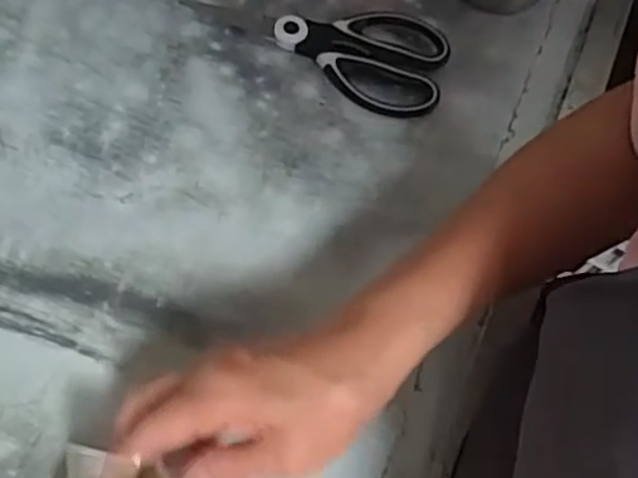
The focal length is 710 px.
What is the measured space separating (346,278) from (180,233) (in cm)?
10.5

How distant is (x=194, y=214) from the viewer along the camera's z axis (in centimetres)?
44.0

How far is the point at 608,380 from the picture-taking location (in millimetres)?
266

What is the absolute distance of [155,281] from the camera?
0.418 m

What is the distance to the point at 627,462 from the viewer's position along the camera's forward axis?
250 mm

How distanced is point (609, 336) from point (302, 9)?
34.3cm

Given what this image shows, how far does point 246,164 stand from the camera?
461 millimetres

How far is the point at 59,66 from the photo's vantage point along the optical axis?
1.549 feet

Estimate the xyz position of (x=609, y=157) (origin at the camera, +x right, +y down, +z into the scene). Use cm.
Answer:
(14.8, -4.3, 37.7)

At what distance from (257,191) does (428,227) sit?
111 mm

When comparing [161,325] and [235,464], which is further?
[161,325]

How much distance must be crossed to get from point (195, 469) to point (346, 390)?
0.278ft

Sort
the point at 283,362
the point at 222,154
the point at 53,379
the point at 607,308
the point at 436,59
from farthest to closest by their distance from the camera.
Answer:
the point at 436,59
the point at 222,154
the point at 53,379
the point at 283,362
the point at 607,308

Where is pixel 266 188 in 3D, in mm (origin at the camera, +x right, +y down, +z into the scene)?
(-35, -34, 456)

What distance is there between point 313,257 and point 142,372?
0.400 ft

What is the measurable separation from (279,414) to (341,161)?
8.04 inches

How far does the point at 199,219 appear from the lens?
17.24 inches

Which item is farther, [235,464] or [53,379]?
[53,379]

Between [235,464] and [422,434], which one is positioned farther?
[422,434]

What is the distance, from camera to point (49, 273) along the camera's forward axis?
411 mm

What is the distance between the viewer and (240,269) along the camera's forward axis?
42.5cm

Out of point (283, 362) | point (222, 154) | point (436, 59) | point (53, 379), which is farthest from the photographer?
point (436, 59)

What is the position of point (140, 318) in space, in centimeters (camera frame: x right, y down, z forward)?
(-10.5, 4.6, 40.7)
